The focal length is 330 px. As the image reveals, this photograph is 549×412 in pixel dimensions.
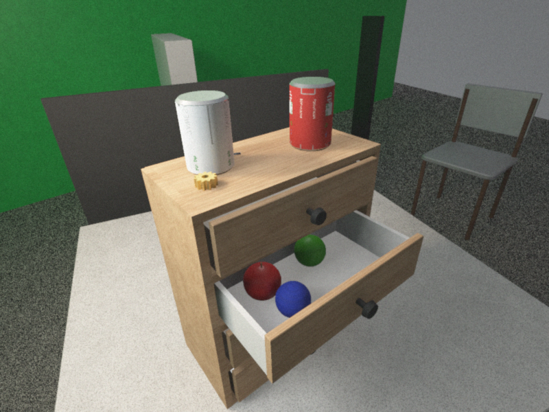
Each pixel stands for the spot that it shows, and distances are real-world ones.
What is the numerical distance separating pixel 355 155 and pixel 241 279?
29.4cm

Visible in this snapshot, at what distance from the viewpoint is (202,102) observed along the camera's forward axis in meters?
0.435

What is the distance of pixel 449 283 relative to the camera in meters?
0.886

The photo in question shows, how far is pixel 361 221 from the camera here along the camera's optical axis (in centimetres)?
64.5

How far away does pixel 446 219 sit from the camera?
2314 mm

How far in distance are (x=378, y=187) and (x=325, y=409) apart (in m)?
2.331

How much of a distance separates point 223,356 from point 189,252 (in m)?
0.209

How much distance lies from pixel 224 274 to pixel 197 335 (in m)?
0.225

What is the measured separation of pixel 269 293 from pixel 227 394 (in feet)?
0.762

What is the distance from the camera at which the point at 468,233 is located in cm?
208.0

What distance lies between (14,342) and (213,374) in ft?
4.820

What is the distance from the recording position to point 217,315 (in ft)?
1.633

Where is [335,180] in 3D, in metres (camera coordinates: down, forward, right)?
(-0.040, 0.526, 0.097)

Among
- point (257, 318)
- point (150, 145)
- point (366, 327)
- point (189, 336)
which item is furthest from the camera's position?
point (150, 145)

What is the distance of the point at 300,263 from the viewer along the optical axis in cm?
60.7

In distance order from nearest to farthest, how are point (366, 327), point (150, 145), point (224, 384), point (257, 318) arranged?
point (257, 318), point (224, 384), point (366, 327), point (150, 145)

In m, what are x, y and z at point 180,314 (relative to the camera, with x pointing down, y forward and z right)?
(0.221, 0.670, -0.191)

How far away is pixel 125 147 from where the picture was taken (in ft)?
4.204

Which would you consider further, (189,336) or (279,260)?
(189,336)

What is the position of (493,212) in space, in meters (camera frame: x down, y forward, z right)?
(0.045, 2.287, 1.522)

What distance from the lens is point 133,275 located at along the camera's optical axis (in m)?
0.942

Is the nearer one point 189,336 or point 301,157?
point 301,157

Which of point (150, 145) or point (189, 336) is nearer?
point (189, 336)
